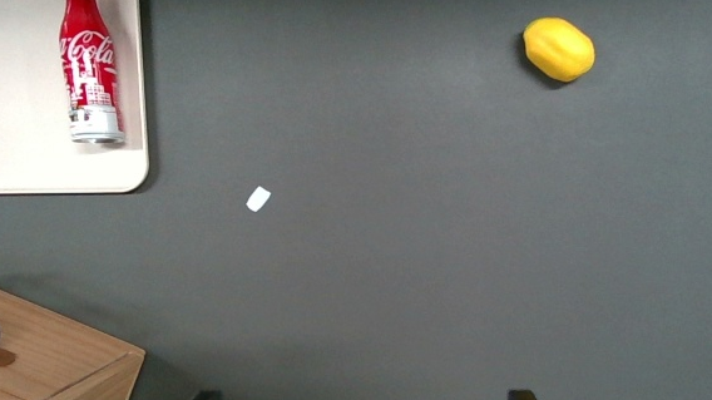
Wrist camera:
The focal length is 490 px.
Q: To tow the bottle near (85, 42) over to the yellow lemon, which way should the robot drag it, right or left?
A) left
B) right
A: B
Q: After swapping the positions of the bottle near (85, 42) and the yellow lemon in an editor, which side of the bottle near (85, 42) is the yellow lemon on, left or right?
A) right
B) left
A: B
